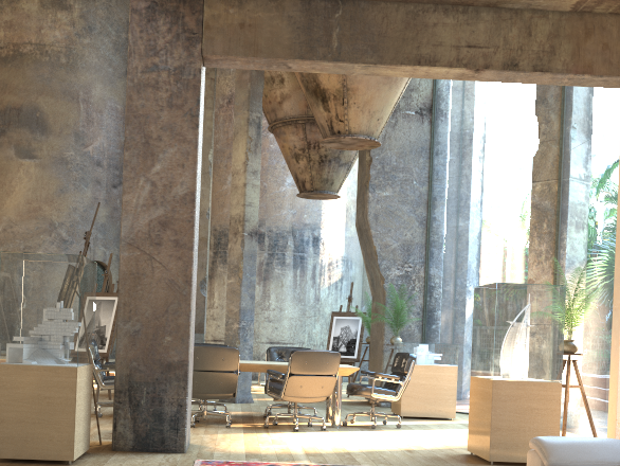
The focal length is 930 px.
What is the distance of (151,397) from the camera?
7.59 m

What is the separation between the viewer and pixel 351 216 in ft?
74.0

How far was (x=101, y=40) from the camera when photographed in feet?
72.4

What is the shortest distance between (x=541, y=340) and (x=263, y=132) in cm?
4419

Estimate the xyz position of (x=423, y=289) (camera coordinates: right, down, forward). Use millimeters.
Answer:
(1746, 882, 14407)

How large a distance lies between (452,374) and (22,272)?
105 feet

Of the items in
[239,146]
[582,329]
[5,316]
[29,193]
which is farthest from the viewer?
[5,316]

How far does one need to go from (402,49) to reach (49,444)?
433 cm

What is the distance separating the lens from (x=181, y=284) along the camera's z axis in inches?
304

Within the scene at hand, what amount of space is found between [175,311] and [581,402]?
70.4 ft

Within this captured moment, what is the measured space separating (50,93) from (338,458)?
51.6 feet

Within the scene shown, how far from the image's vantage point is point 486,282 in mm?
30323

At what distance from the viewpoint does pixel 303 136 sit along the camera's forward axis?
16930 millimetres

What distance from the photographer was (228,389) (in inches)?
388

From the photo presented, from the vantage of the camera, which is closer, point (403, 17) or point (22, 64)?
point (403, 17)

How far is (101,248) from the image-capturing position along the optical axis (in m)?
21.7

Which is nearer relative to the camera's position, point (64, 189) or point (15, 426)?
point (15, 426)

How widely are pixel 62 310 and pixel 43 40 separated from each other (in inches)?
337

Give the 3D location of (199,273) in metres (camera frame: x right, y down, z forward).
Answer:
(-1.75, 0.65, 14.66)

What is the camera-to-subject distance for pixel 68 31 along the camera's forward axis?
71.0 ft

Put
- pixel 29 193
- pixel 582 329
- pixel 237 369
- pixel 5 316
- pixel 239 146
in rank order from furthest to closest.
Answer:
pixel 5 316 → pixel 582 329 → pixel 29 193 → pixel 239 146 → pixel 237 369

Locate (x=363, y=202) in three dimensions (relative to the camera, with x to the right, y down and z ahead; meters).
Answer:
(0.84, -0.46, 14.92)

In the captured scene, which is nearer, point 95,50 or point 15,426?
point 15,426
